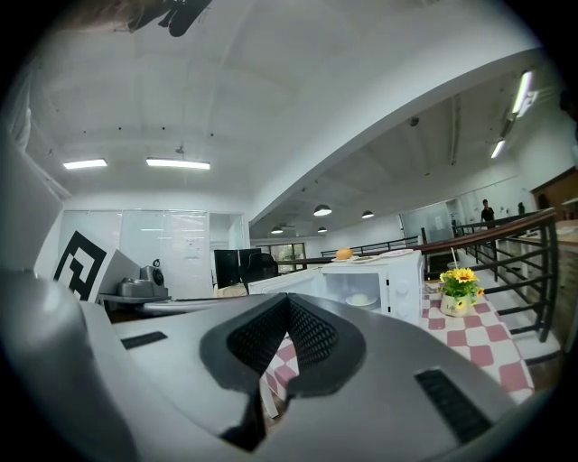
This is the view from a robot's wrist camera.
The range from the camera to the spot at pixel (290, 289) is 51.2 centimeters.
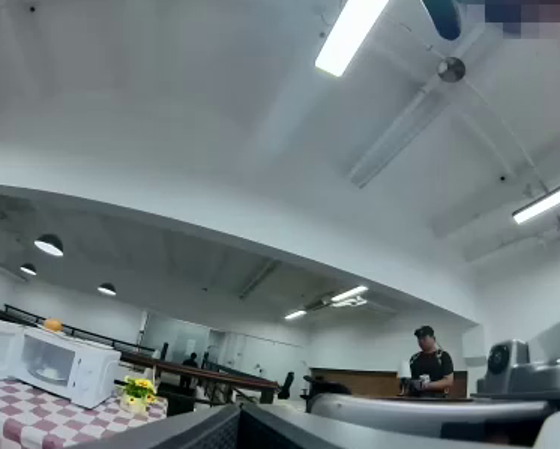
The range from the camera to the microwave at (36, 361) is 56.4 centimeters.
